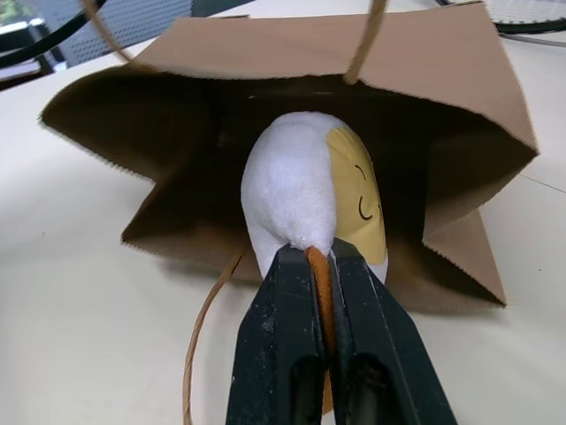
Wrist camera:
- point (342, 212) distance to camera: 11 centimetres.
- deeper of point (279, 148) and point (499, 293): Point (499, 293).
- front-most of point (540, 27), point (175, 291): Point (175, 291).
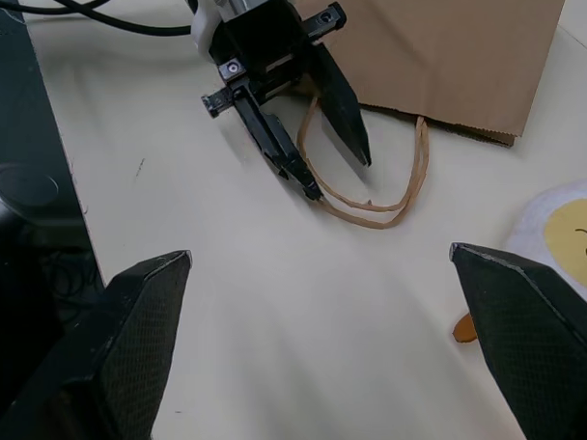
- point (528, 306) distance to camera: 7 centimetres.
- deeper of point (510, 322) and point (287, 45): Point (287, 45).
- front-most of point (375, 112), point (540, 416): Point (540, 416).
